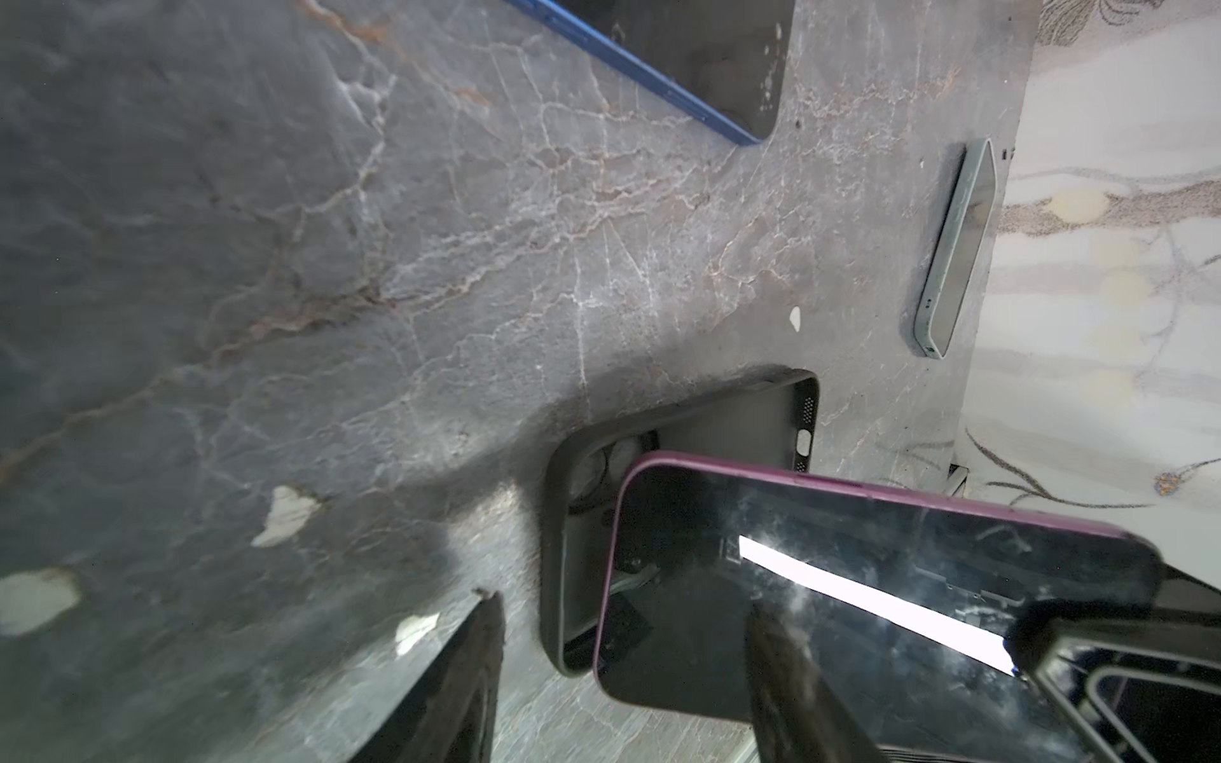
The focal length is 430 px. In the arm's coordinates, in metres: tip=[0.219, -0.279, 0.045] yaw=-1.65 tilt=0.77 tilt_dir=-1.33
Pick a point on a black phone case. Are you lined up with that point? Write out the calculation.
Black phone case: pixel (574, 531)
Spot straight below the gripper: (536, 548)
Error right in the image ≈ 0.012 m
Error up in the image ≈ 0.001 m
Image right, in the arm's axes = (cos(yaw), sin(yaw)) = (cos(-1.65), sin(-1.65)) = (-0.079, -0.997)
Image up, in the arm's axes = (-sin(yaw), cos(yaw)) = (0.997, -0.079)
Move = error right * image right + error up * image up = 0.012 * (-0.079, -0.997) + 0.001 * (0.997, -0.079) = (0.000, -0.012) m
Goal = tip + move = (0.219, -0.279) + (0.000, -0.012) = (0.219, -0.291) m
Length of the move = sqrt(0.000^2 + (-0.012)^2) = 0.012 m
Lined up (within 0.02 m)? 0.012 < 0.02, so yes
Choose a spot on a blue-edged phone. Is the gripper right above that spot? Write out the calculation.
Blue-edged phone: pixel (706, 51)
Spot straight below the gripper: (536, 548)
Error right in the image ≈ 0.056 m
Error up in the image ≈ 0.125 m
Image right, in the arm's axes = (cos(yaw), sin(yaw)) = (cos(-1.65), sin(-1.65)) = (-0.079, -0.997)
Image up, in the arm's axes = (-sin(yaw), cos(yaw)) = (0.997, -0.079)
Move = error right * image right + error up * image up = 0.056 * (-0.079, -0.997) + 0.125 * (0.997, -0.079) = (0.120, -0.066) m
Goal = tip + move = (0.219, -0.279) + (0.120, -0.066) = (0.339, -0.345) m
Length of the move = sqrt(0.120^2 + (-0.066)^2) = 0.137 m
Lined up (within 0.02 m)? 0.137 >= 0.02, so no
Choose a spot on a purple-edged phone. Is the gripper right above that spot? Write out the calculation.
Purple-edged phone: pixel (905, 578)
Spot straight below the gripper: (536, 548)
Error right in the image ≈ 0.068 m
Error up in the image ≈ -0.005 m
Image right, in the arm's axes = (cos(yaw), sin(yaw)) = (cos(-1.65), sin(-1.65)) = (-0.079, -0.997)
Image up, in the arm's axes = (-sin(yaw), cos(yaw)) = (0.997, -0.079)
Move = error right * image right + error up * image up = 0.068 * (-0.079, -0.997) + (-0.005) * (0.997, -0.079) = (-0.010, -0.067) m
Goal = tip + move = (0.219, -0.279) + (-0.010, -0.067) = (0.209, -0.346) m
Length of the move = sqrt((-0.010)^2 + (-0.067)^2) = 0.068 m
Lined up (within 0.02 m)? 0.068 >= 0.02, so no
